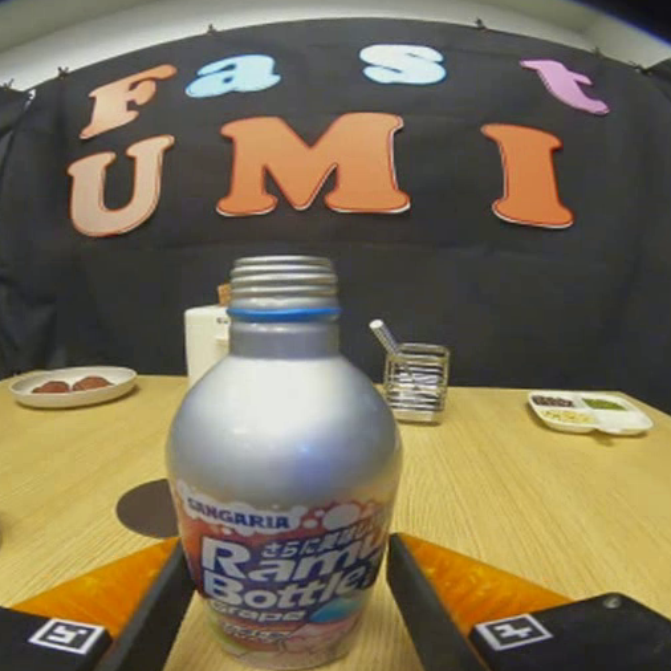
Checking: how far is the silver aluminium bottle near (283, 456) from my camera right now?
10 centimeters
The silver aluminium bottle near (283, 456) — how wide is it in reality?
6 centimeters
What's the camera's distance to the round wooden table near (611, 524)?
23 centimeters
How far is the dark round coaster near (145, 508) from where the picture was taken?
28 centimeters
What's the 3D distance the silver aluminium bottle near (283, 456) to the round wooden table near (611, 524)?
28 centimeters
